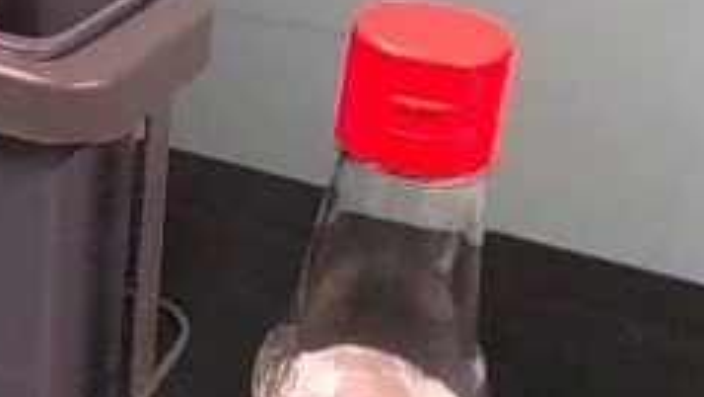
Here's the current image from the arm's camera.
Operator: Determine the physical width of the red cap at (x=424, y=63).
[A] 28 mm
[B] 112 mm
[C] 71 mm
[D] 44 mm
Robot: A
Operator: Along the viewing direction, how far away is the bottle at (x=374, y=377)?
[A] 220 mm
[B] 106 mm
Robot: A
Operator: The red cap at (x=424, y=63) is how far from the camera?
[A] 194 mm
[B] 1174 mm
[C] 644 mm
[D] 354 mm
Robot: A
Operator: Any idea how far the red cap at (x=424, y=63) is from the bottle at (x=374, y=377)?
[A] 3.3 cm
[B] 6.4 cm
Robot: B
